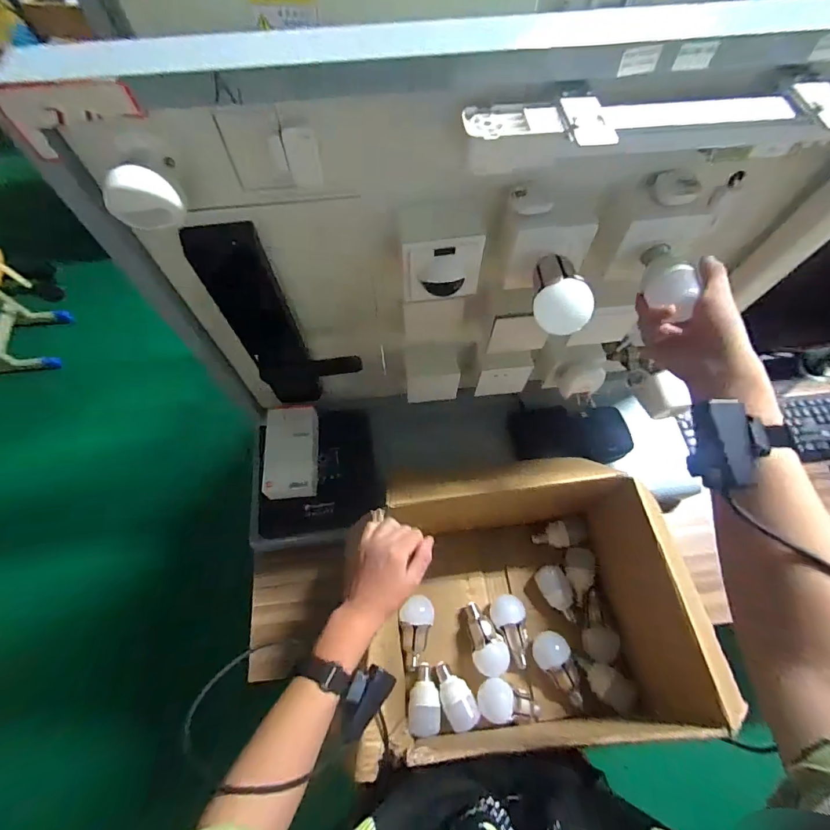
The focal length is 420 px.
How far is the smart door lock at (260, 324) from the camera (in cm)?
60.4
